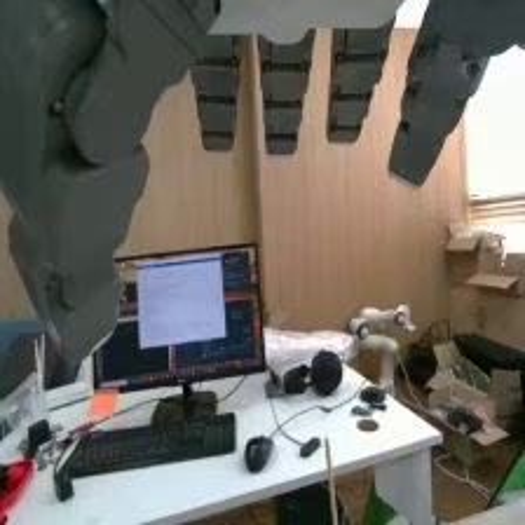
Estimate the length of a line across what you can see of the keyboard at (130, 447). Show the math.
Physical span ≈ 41.7 cm
Edge pixels: (71, 457), (234, 432)
Apparent span = √((234 - 71)² + (457 - 432)²) = 165 px
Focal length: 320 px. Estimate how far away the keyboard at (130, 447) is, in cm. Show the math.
Distance = focal length · physical span / apparent span = 320 · 41.7 / 165 = 80.9 cm
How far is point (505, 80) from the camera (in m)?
2.85
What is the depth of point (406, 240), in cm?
294.3
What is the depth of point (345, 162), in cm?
274.7
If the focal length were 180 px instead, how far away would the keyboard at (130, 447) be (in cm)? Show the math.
Distance = focal length · physical span / apparent span = 180 · 41.7 / 165 = 45.5 cm
